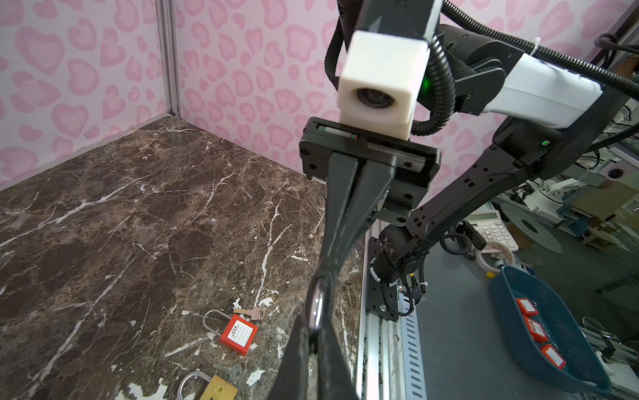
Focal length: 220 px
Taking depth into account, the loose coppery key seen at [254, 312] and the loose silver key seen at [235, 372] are 8 cm apart.
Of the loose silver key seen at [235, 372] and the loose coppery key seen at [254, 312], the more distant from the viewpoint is the loose coppery key.
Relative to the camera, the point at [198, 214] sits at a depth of 50 cm.
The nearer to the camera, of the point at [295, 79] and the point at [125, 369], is the point at [125, 369].
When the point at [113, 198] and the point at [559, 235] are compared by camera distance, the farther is the point at [559, 235].
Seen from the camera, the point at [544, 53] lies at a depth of 21 cm.
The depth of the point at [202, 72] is 71 cm.
